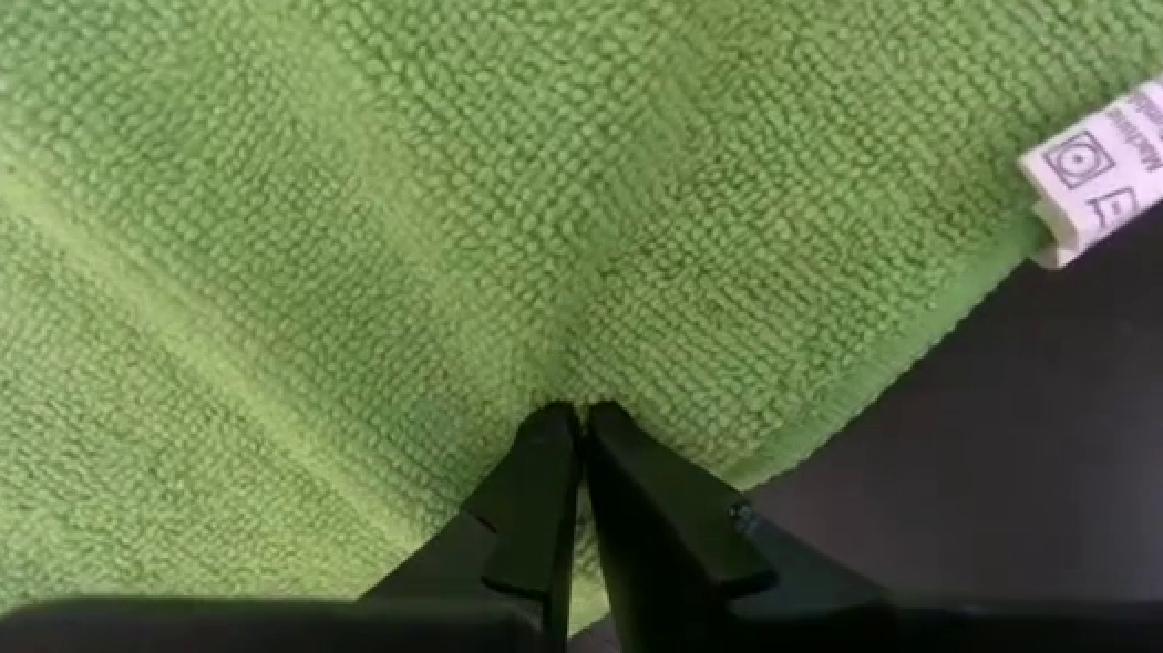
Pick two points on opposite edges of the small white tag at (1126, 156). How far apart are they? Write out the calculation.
Actual size ≈ 1.3 cm
Edges: (1099, 111), (1155, 204)
Size in pixels = √((1155 − 1099)² + (204 − 111)²) = 109 px
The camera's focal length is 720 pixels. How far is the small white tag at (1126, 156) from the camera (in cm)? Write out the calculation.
Distance = focal length × actual size / size in pixels = 720 × 1.3 / 109 = 8.6 cm
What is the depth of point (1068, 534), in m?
0.107
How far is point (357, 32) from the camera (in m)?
0.084
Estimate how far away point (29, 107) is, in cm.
9.0
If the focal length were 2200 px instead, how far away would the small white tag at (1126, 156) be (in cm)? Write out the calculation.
Distance = focal length × actual size / size in pixels = 2200 × 1.3 / 109 = 26.2 cm
